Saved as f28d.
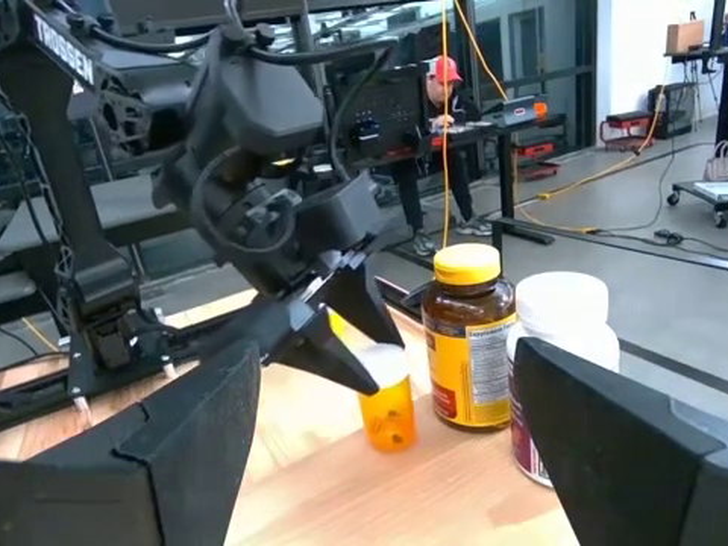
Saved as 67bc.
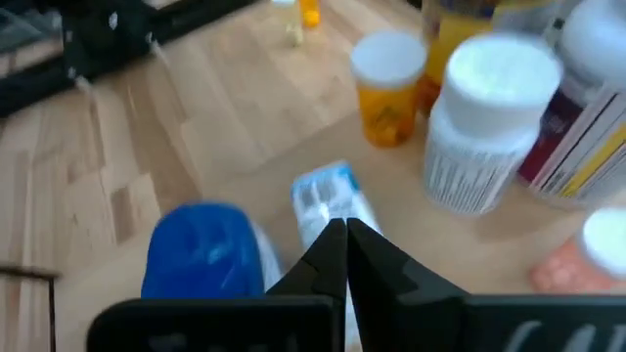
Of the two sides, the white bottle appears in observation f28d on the right.
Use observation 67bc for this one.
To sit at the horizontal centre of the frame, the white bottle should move left.
